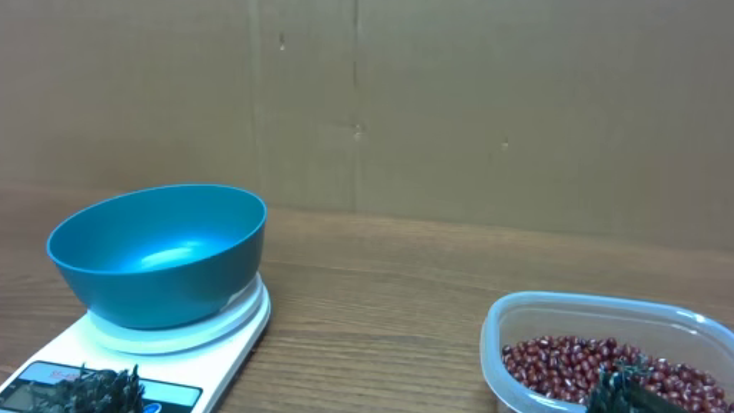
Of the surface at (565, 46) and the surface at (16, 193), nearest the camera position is the surface at (565, 46).
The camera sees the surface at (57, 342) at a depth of 14 inches.
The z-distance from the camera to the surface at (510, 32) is 21 inches.
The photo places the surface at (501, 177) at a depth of 23 inches.
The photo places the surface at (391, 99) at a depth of 23 inches.
